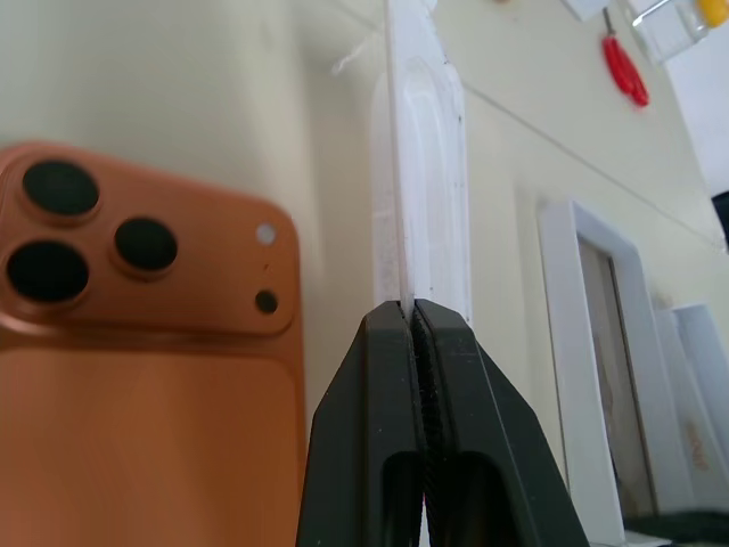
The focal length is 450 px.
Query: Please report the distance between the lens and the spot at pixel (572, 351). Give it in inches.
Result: 9.5 inches.
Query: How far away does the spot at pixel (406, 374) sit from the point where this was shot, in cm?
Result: 6.7 centimeters.
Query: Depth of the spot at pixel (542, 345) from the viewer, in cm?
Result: 25.0 centimeters.
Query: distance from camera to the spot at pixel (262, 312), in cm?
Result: 12.5 centimeters.
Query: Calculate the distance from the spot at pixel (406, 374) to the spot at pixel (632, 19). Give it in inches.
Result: 29.5 inches.
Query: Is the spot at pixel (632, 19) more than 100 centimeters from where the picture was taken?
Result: No.
